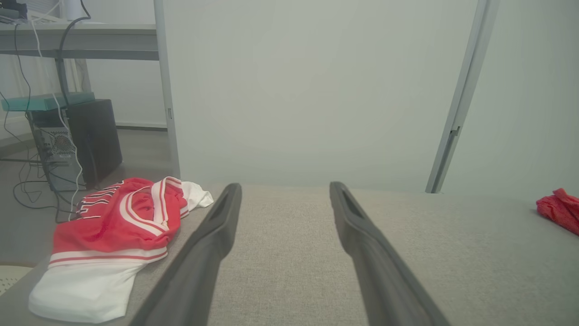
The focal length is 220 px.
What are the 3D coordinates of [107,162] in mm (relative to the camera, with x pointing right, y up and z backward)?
(-1164, 68, -1410)

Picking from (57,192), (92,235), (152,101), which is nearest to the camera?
(92,235)

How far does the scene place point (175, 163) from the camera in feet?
2.672

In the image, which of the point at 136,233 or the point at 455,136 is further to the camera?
the point at 455,136

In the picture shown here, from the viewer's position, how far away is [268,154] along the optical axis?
2.651 ft

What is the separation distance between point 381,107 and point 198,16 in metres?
0.636

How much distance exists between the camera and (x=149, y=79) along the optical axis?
2.381 m

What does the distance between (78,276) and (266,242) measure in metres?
0.220

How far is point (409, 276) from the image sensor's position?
60 millimetres

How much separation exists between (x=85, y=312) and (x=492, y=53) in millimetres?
1113

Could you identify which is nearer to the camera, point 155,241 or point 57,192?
point 155,241

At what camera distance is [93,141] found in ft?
4.107

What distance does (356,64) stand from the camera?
2.292ft

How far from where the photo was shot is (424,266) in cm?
29.7

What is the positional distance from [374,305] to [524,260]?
1.396 ft

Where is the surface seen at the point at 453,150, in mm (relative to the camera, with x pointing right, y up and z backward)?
(611, 86, -806)

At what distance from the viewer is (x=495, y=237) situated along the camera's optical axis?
1.202 feet

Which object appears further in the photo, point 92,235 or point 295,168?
point 295,168

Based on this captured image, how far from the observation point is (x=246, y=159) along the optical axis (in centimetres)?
81.4

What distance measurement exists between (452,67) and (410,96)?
0.154 meters

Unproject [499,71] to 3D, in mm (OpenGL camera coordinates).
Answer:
(700, 338, -702)

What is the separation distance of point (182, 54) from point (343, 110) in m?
0.542

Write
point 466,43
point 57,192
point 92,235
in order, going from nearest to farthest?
point 92,235, point 466,43, point 57,192
